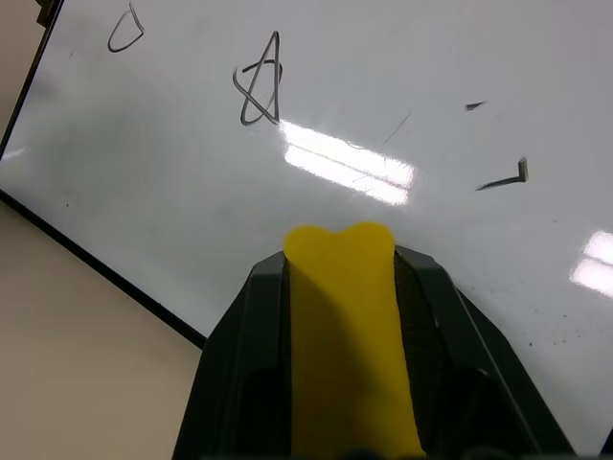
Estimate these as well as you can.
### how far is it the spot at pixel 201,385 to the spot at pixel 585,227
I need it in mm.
98 millimeters

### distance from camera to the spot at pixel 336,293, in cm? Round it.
9 centimeters

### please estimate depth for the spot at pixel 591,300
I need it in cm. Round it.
9 centimeters

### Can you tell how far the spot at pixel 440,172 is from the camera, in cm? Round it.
11 centimeters

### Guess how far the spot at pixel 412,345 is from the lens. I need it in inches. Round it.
3 inches

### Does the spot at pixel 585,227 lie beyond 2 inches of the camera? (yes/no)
yes

